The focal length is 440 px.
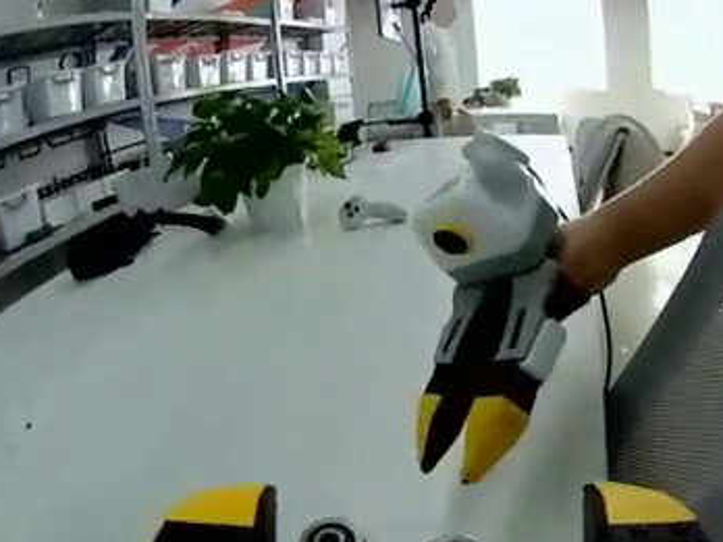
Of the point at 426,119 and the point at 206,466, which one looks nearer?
the point at 206,466

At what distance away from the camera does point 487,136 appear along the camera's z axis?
24.3cm

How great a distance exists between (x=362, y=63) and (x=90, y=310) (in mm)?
5652

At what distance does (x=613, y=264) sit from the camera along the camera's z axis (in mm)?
278

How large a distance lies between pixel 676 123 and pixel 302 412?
5.971m

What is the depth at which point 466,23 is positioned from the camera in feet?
16.169

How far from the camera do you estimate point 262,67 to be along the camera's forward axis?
10.608 feet

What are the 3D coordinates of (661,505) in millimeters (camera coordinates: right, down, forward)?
(69, 57, 75)

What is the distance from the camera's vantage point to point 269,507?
0.103 m

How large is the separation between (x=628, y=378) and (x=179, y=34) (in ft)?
11.903

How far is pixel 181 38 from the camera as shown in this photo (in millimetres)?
2960

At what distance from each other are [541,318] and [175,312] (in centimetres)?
54.5

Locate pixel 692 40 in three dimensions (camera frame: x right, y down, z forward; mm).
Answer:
(3969, -3038, 3767)

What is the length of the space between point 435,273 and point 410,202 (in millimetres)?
379

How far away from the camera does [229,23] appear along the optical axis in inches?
117.69

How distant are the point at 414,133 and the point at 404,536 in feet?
6.846

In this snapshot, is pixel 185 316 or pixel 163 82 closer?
pixel 185 316

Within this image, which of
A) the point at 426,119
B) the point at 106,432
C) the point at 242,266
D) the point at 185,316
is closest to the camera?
the point at 106,432

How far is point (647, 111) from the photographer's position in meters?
4.427

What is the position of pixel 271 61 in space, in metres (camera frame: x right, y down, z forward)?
(-0.830, -1.763, 3.384)

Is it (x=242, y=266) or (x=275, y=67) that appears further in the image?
(x=275, y=67)

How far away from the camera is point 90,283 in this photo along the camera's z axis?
32.90 inches

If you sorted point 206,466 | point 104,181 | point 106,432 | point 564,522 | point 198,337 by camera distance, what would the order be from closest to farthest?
1. point 564,522
2. point 206,466
3. point 106,432
4. point 198,337
5. point 104,181
